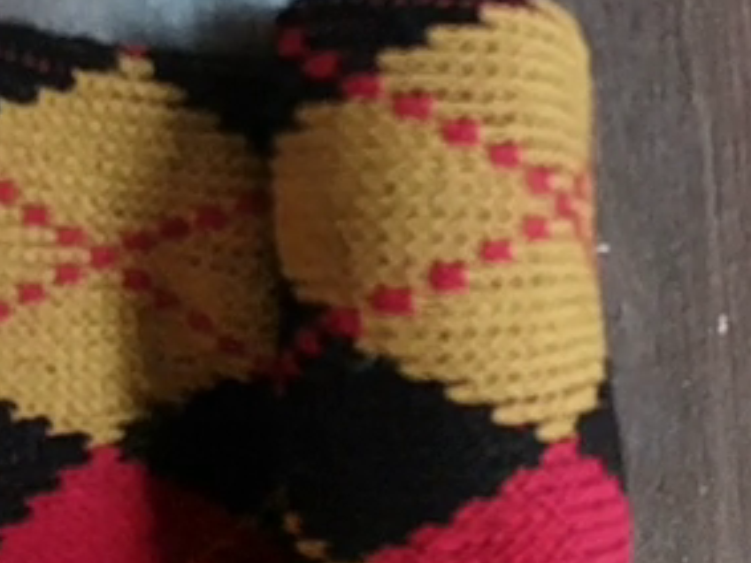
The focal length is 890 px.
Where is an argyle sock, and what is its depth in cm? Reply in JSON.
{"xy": [460, 511], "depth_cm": 5.9}
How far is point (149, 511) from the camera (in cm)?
7.0
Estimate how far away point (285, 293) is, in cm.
6.6
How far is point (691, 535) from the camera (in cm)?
13.5
